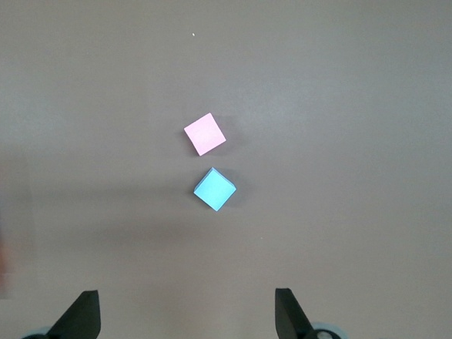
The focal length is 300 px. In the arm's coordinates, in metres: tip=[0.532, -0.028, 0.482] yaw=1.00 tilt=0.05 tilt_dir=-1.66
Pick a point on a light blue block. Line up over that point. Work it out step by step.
Light blue block: at (213, 189)
Spot straight below the gripper: (208, 186)
Offset right in the picture ≈ 0.010 m
Offset up in the picture ≈ -0.004 m
Picture right, in the arm's axes = (cos(yaw), sin(yaw)) = (cos(1.00), sin(1.00)) = (0.540, 0.841)
Picture up, in the arm's axes = (-sin(yaw), cos(yaw)) = (-0.841, 0.540)
Move = offset right × picture right + offset up × picture up = 0.010 × (0.540, 0.841) + (-0.004) × (-0.841, 0.540) = (0.009, 0.006) m
Goal = tip + move = (0.532, -0.028) + (0.009, 0.006) = (0.541, -0.022) m
Distance to move = √(0.009² + 0.006²) = 0.011 m
Lined up to begin with (within 0.02 m)? 0.011 < 0.02, so yes
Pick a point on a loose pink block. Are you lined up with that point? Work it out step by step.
Loose pink block: at (205, 133)
Spot straight below the gripper: (208, 186)
Offset right in the picture ≈ -0.003 m
Offset up in the picture ≈ 0.104 m
Picture right, in the arm's axes = (cos(yaw), sin(yaw)) = (cos(1.00), sin(1.00)) = (0.540, 0.841)
Picture up, in the arm's axes = (-sin(yaw), cos(yaw)) = (-0.841, 0.540)
Move = offset right × picture right + offset up × picture up = -0.003 × (0.540, 0.841) + 0.104 × (-0.841, 0.540) = (-0.089, 0.054) m
Goal = tip + move = (0.532, -0.028) + (-0.089, 0.054) = (0.443, 0.026) m
Distance to move = √((-0.089)² + 0.054²) = 0.104 m
Lined up (within 0.02 m)? 0.104 ≥ 0.02, so no
